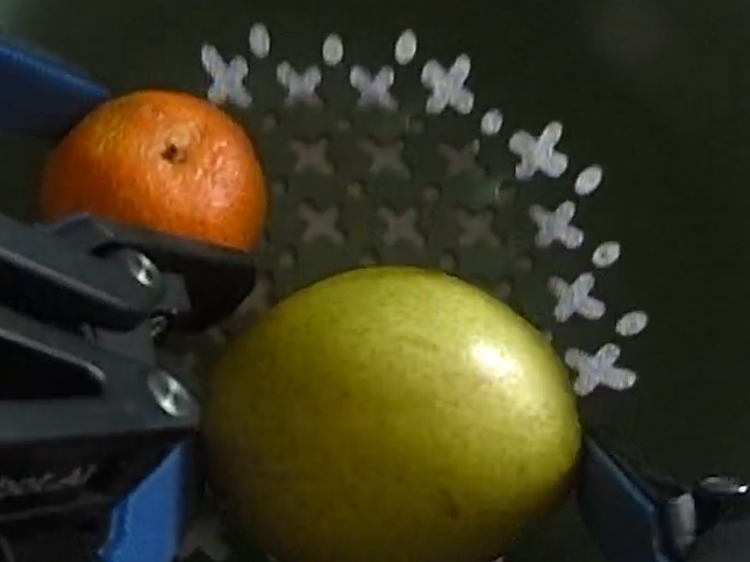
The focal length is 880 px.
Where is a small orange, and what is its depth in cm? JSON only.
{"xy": [163, 161], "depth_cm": 16.1}
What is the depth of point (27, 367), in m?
0.084
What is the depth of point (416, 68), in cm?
24.1
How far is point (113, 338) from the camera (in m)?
0.108
